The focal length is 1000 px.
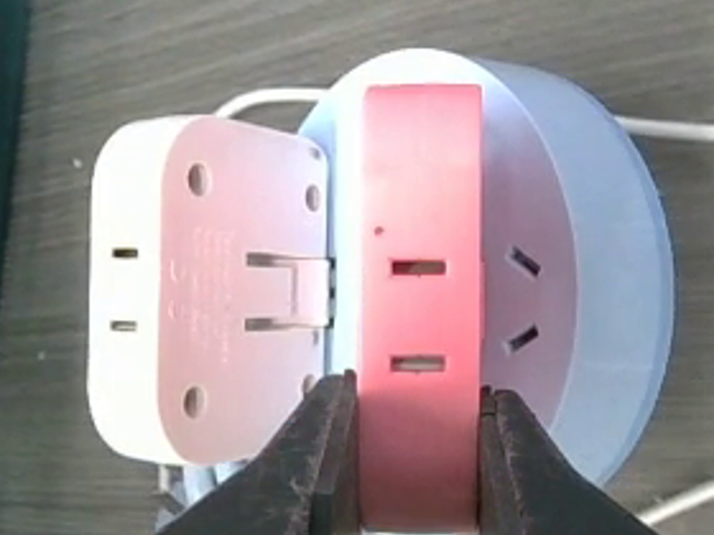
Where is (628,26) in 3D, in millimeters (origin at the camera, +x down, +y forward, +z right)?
(-62, 254, 70)

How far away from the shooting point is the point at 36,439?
38.1 cm

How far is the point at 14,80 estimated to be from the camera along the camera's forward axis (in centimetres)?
38.9

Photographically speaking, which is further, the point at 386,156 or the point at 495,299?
the point at 495,299

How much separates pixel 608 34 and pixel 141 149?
137mm

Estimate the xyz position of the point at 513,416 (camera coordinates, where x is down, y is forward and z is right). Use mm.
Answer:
(19, 128, 20)

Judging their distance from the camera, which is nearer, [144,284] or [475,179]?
[475,179]

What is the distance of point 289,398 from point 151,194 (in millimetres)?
52

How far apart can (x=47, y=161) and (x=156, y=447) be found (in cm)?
23.4

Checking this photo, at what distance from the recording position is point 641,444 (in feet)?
0.809

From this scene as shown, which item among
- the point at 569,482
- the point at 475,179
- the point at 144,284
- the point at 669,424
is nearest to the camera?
the point at 569,482

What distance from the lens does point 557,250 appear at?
6.83 inches

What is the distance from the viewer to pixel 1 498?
392mm

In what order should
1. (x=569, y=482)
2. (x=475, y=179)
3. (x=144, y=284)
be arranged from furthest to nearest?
1. (x=144, y=284)
2. (x=475, y=179)
3. (x=569, y=482)

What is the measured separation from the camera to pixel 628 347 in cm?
18.0

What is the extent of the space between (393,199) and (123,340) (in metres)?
0.066

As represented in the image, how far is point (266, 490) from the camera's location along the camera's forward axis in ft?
0.332

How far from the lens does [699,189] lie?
9.48 inches

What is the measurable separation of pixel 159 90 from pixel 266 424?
186 millimetres

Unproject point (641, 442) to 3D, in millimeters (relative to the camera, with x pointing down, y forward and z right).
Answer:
(44, 247, 72)

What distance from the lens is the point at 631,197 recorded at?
0.597 feet

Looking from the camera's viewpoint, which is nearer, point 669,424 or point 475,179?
point 475,179
